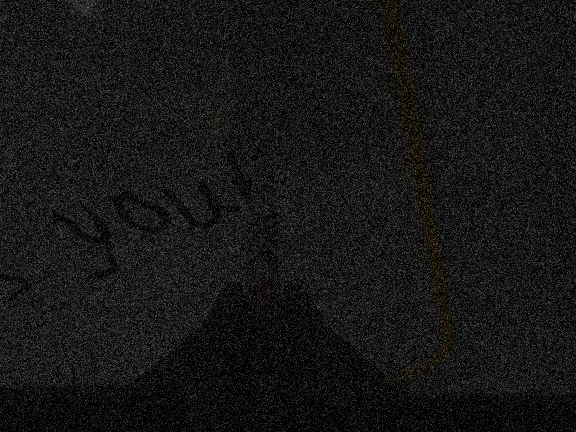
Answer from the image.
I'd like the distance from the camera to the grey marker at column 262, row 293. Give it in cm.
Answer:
12.7 centimetres
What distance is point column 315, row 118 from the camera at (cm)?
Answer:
18.4 centimetres
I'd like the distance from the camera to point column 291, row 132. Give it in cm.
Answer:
18.6 centimetres
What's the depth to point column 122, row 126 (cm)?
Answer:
17.6 centimetres
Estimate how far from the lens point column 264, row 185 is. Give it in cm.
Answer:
17.6 centimetres
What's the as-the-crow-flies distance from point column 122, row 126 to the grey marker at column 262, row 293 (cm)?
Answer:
8.5 centimetres
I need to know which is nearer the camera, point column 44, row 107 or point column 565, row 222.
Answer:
point column 44, row 107
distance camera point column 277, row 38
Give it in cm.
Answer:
16.6 centimetres
